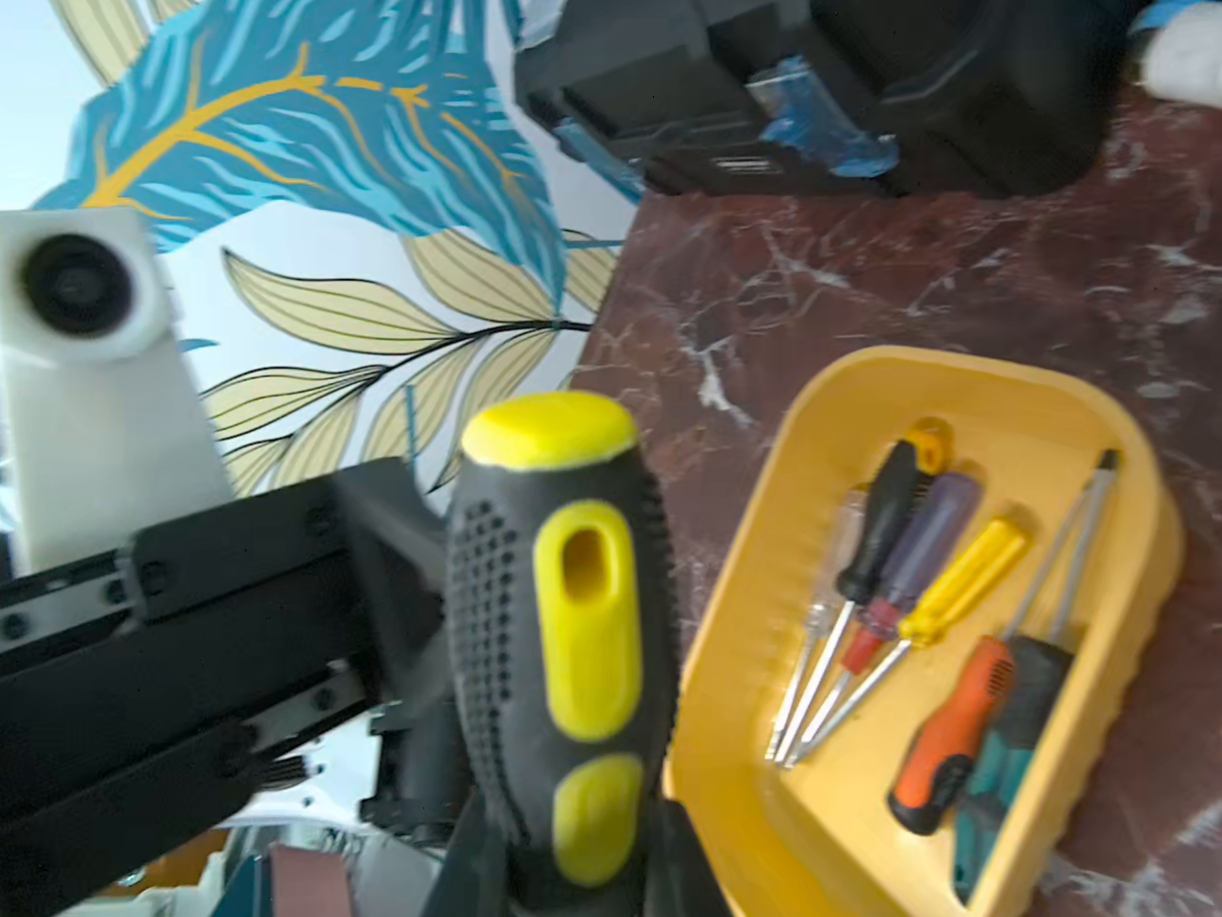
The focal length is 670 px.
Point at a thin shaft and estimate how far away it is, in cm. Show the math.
Position in the image: (835, 638)
Endpoints: (779, 761), (851, 604)
Span in pixels = sqrt((851 - 779)^2 + (761 - 604)^2) = 173 px
Real span ≈ 8.9 cm
Depth = focal length * real span / span in pixels = 670 * 8.9 / 173 = 34.5 cm
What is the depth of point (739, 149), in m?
0.428
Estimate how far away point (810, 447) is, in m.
0.355
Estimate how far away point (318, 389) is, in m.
0.665
